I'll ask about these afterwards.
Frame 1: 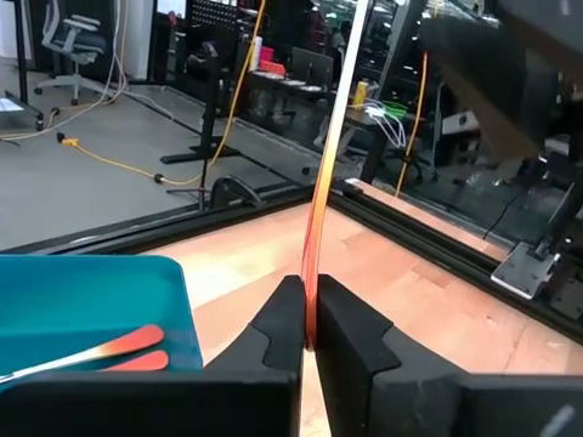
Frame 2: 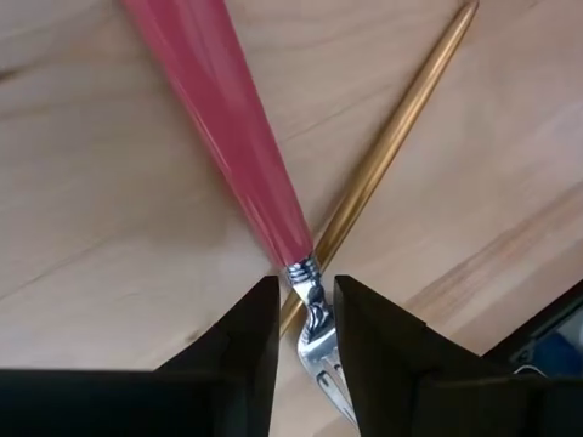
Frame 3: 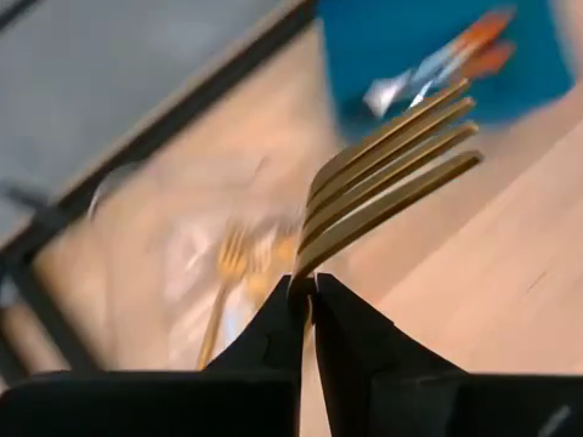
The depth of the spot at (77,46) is 1.33 m.
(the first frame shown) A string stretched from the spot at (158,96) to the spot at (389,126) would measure 3.33 m.
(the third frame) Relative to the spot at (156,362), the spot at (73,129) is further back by 0.93 m.
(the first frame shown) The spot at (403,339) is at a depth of 0.07 m.
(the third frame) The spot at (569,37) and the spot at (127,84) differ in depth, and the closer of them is the spot at (569,37).
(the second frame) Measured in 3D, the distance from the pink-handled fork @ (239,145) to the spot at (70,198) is 0.04 m.
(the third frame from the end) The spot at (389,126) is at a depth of 2.06 m.
